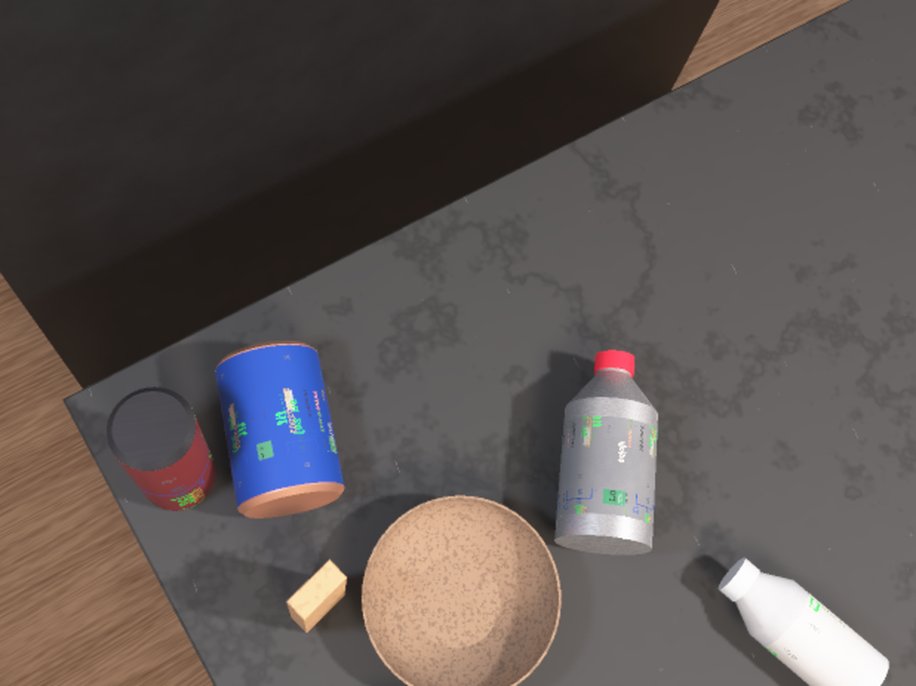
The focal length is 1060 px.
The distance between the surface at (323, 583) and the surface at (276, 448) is 10.1 cm.
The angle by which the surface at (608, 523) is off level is 9 deg.
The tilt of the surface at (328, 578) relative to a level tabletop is 1 deg.
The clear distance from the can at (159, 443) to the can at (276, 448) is 1.2 cm.
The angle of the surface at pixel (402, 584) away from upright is 60 deg.
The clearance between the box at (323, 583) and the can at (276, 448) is 5.0 cm.
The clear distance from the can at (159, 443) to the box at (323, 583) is 10.4 cm.
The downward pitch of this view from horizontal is 69 deg.
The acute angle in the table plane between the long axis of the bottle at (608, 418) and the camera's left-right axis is 83 deg.
